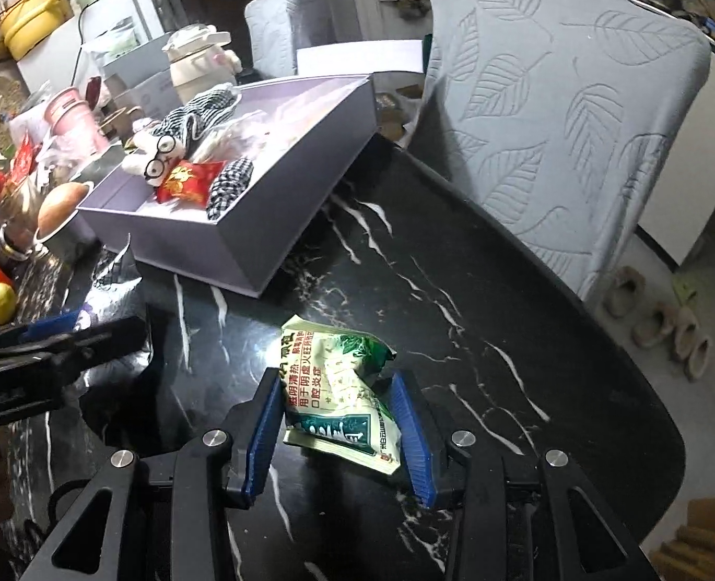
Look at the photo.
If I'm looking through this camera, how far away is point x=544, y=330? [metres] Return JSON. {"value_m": 0.145}
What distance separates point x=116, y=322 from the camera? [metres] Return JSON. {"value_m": 0.119}
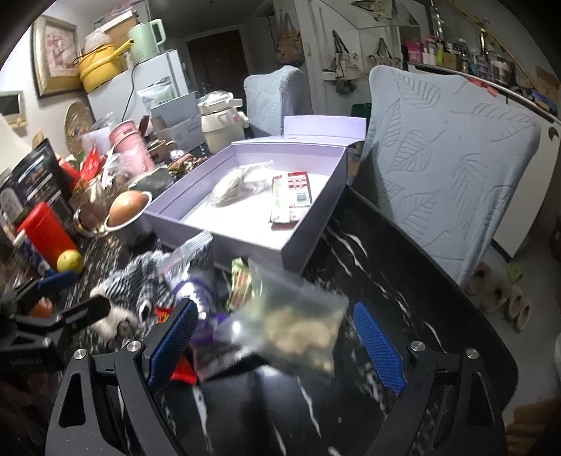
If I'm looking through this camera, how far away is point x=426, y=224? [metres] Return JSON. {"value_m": 0.375}
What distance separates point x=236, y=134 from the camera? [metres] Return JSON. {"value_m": 0.465}
